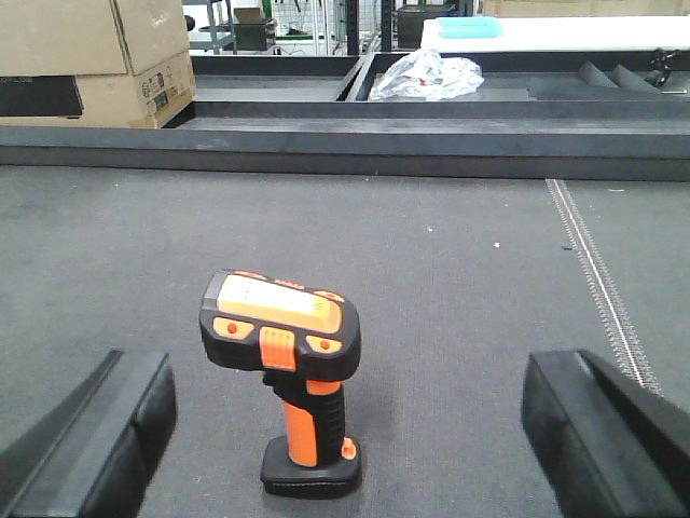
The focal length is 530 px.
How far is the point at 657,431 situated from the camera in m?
0.08

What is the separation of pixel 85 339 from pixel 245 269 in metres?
0.20

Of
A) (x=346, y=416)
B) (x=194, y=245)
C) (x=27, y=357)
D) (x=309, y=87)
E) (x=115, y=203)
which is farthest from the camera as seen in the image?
(x=309, y=87)

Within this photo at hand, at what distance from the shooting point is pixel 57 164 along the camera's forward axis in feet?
3.33

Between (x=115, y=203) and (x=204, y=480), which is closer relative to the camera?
(x=204, y=480)

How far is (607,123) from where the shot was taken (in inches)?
40.87

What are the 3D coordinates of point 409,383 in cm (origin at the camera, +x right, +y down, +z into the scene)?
(6.0, 13.4, 51.3)

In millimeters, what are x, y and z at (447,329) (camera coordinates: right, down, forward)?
(109, 93, 577)

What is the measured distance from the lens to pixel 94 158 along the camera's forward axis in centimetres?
99.4

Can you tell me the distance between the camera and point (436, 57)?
1643 millimetres

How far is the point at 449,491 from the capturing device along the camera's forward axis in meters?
0.42

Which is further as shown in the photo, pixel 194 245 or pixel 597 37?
pixel 597 37

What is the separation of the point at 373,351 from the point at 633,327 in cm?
27.1

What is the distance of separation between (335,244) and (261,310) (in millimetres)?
405

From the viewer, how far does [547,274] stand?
0.65 m

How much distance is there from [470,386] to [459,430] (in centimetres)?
5.2

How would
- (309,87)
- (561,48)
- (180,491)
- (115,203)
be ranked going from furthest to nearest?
(561,48) > (309,87) > (115,203) > (180,491)

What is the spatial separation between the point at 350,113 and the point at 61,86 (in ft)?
1.76

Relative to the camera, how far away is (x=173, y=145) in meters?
0.95

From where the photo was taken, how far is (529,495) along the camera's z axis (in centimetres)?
41.2

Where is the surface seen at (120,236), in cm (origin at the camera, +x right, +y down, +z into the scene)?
(-32.6, -0.8, 78.5)

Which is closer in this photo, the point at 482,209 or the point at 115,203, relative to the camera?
the point at 482,209

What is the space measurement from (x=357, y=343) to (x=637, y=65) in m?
1.77
